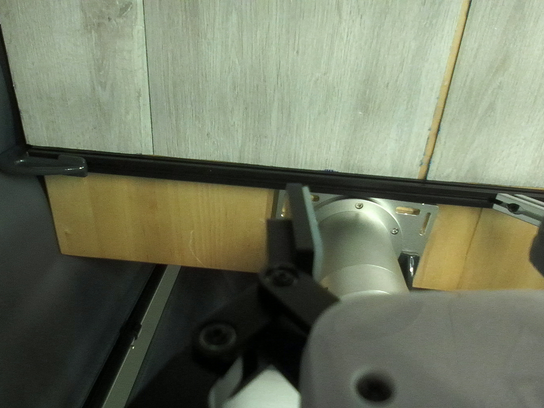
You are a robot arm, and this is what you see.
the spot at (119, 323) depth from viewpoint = 679 mm.
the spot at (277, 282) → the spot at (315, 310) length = 14 mm.
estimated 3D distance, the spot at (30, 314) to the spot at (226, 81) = 363 mm.
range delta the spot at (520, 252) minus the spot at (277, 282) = 399 mm.
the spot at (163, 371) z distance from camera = 90 mm.
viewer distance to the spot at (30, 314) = 483 mm.
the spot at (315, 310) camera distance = 95 mm.
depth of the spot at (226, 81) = 429 mm.
